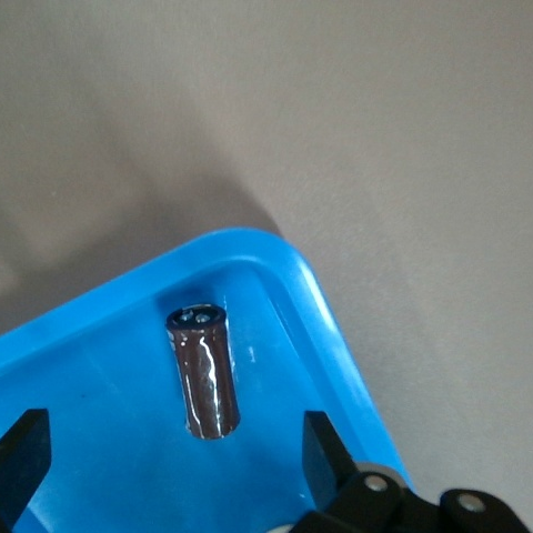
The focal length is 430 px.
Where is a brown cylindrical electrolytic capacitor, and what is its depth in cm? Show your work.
Location: (195, 328)
Edges: (194, 306), (212, 438)
Span in the image = √((212 − 194)² + (438 − 306)²) = 133 px
Real span ≈ 6.6 cm
Distance from the camera = focal length × real span / span in the image = 430 × 6.6 / 133 = 21.3 cm
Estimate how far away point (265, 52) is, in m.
0.184
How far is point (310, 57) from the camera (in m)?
0.185
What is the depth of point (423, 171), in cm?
19.8
